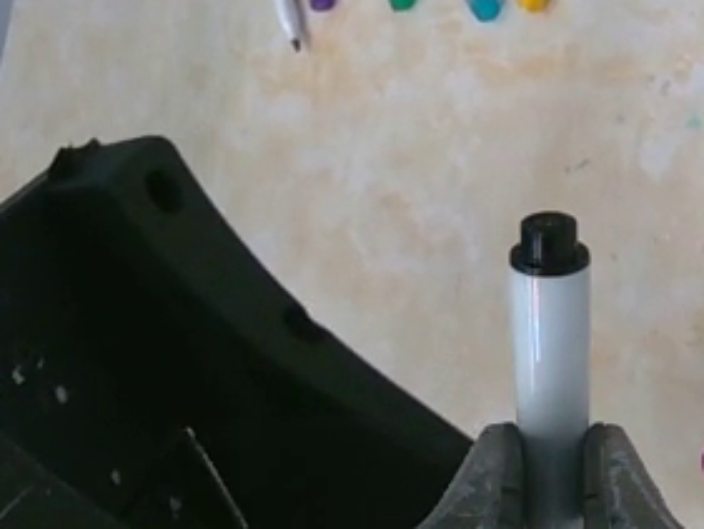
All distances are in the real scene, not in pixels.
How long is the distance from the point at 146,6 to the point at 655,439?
1.304 feet

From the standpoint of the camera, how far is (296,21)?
0.48 m

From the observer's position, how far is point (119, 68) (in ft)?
2.06

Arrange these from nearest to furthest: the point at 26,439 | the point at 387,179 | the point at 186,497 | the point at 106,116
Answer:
the point at 26,439 → the point at 186,497 → the point at 387,179 → the point at 106,116

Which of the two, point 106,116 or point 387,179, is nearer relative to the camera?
point 387,179

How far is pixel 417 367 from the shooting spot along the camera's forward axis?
1.337 feet

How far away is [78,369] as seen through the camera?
0.19 metres

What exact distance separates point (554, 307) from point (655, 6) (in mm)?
227

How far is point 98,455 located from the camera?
186 mm

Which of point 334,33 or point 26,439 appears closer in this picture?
point 26,439

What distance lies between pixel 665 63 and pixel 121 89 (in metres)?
0.38

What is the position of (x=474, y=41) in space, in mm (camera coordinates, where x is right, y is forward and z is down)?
(45, 391, -80)

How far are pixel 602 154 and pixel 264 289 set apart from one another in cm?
17.5

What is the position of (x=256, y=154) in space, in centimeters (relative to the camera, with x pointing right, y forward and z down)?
(-3.9, 50.9, -4.9)

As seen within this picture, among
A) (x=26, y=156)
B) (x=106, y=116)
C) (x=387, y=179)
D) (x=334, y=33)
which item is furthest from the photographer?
(x=26, y=156)

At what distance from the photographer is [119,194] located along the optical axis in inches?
7.20

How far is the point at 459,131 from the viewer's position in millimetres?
395

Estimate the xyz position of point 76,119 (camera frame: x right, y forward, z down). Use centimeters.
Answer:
(-15.3, 67.5, -8.3)

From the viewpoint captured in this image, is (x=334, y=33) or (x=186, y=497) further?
(x=334, y=33)

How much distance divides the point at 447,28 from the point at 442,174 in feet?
0.18

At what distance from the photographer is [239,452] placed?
196 mm

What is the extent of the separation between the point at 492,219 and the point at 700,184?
0.294 feet

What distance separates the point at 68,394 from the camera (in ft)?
0.61
